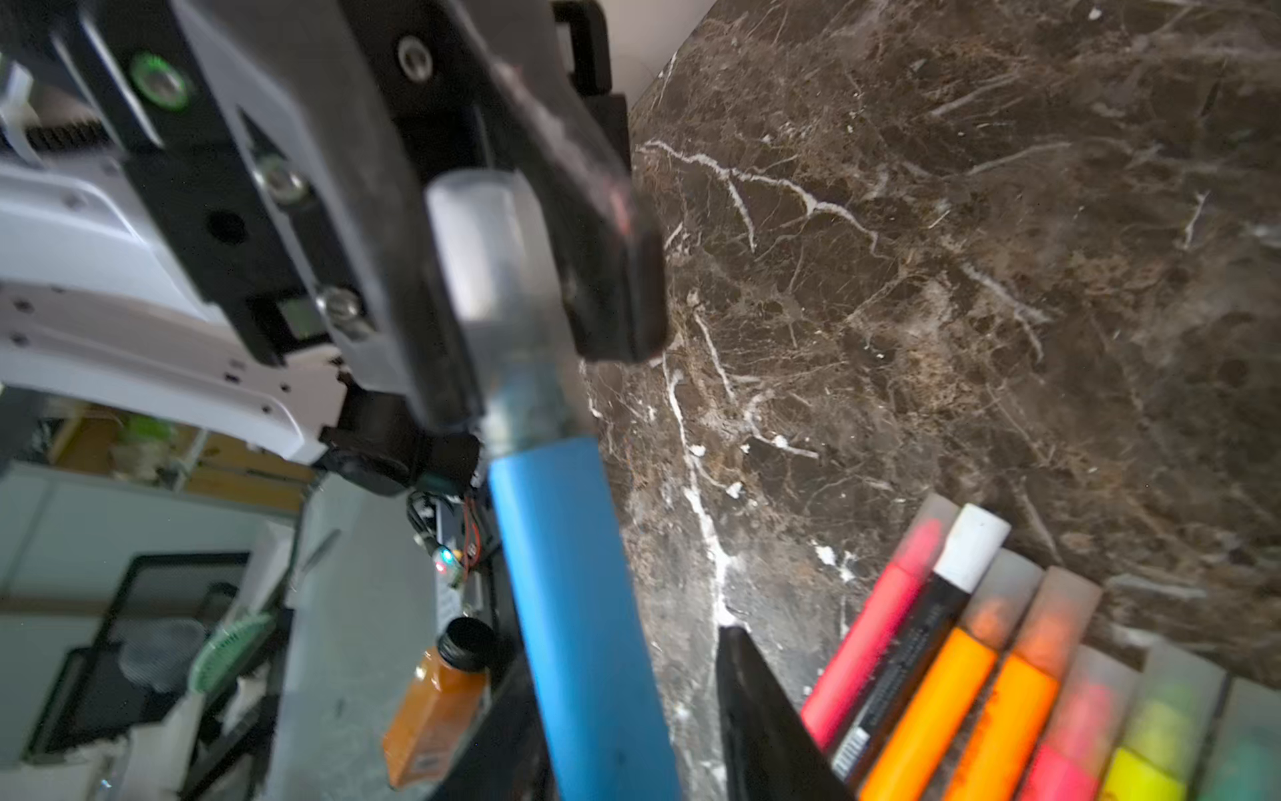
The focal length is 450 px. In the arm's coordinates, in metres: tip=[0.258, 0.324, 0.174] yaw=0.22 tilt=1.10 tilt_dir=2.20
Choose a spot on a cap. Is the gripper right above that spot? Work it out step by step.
Cap: pixel (994, 610)
Spot straight below the gripper: (852, 659)
Error right in the picture ≈ 0.057 m
Error up in the picture ≈ 0.016 m
Picture right, in the arm's axes = (cos(yaw), sin(yaw)) = (cos(0.22), sin(0.22)) = (0.976, 0.218)
Picture up, in the arm's axes = (-sin(yaw), cos(yaw)) = (-0.218, 0.976)
Move = error right · picture right + error up · picture up = 0.057 · (0.976, 0.218) + 0.016 · (-0.218, 0.976) = (0.052, 0.028) m
Goal = tip + move = (0.258, 0.324) + (0.052, 0.028) = (0.310, 0.352) m
Length of the move = √(0.052² + 0.028²) = 0.059 m
Lined up (within 0.02 m)? 0.059 ≥ 0.02, so no
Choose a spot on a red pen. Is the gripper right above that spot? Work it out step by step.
Red pen: pixel (834, 696)
Spot straight below the gripper: (852, 659)
Error right in the picture ≈ -0.010 m
Error up in the picture ≈ -0.014 m
Picture right, in the arm's axes = (cos(yaw), sin(yaw)) = (cos(0.22), sin(0.22)) = (0.976, 0.218)
Picture up, in the arm's axes = (-sin(yaw), cos(yaw)) = (-0.218, 0.976)
Move = error right · picture right + error up · picture up = -0.010 · (0.976, 0.218) + (-0.014) · (-0.218, 0.976) = (-0.007, -0.016) m
Goal = tip + move = (0.258, 0.324) + (-0.007, -0.016) = (0.251, 0.308) m
Length of the move = √((-0.007)² + (-0.016)²) = 0.017 m
Lined up (within 0.02 m)? 0.017 < 0.02, so yes
